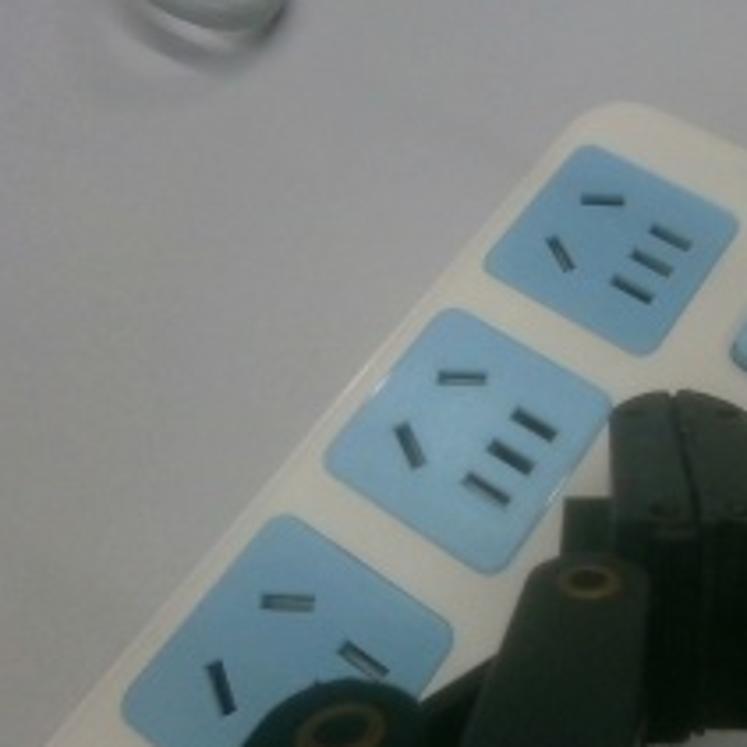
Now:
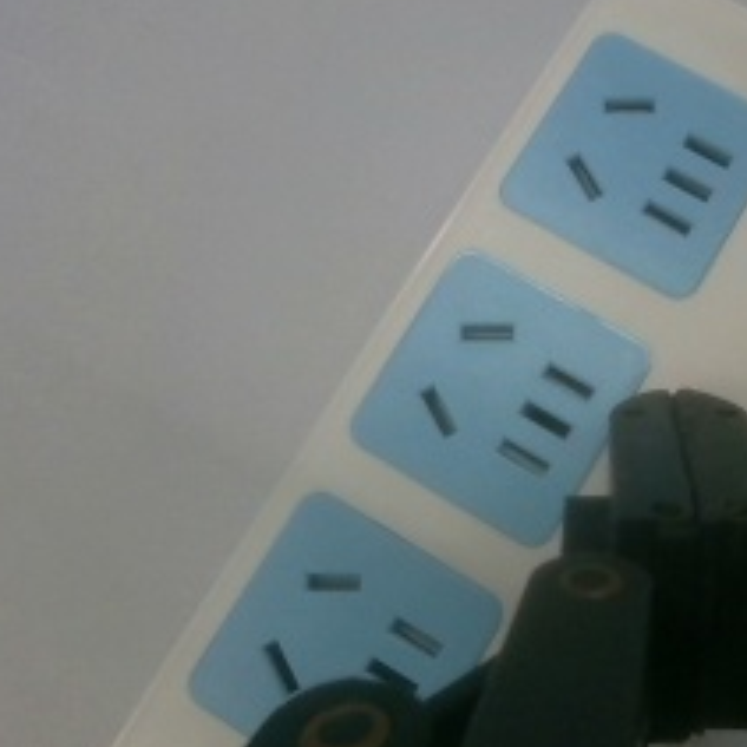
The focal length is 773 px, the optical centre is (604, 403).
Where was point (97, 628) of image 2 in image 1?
[36, 680]
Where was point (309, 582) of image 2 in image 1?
[263, 602]
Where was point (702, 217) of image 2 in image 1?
[664, 289]
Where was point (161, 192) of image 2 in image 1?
[181, 276]
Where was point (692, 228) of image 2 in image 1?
[654, 298]
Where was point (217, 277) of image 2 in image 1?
[220, 349]
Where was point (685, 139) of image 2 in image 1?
[650, 228]
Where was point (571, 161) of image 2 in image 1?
[549, 240]
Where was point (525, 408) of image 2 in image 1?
[492, 446]
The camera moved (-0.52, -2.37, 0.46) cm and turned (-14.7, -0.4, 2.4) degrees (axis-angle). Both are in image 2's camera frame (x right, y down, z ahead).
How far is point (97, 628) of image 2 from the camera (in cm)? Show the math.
Same point in image 1: (36, 680)
Lens distortion: small
With the camera's turn undone = (36, 680) rotated by (14.7, 0.4, -2.4) degrees = (84, 492)
Disparity in y = 492 - 628 = -136 px
Pixels from centre = 492 - 403 = 89 px
Depth = (focal length × move down - pixels from centre × move ahead) / disparity = (773 × (-2.37) - 89 × 0.46) / (-136) = (-1832.01 - 40.94) / (-136) = -1872.95 / (-136) = 13.8 cm
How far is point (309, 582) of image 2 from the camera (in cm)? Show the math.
Same point in image 1: (263, 602)
Lens distortion: small
With the camera's turn undone = (263, 602) rotated by (14.7, 0.4, -2.4) degrees = (285, 413)
Disparity in y = 413 - 582 = -169 px
Pixels from centre = 413 - 403 = 10 px
Depth = (focal length × move down - pixels from centre × move ahead) / disparity = (773 × (-2.37) - 10 × 0.46) / (-169) = (-1832.01 - 4.6) / (-169) = -1836.61 / (-169) = 10.9 cm
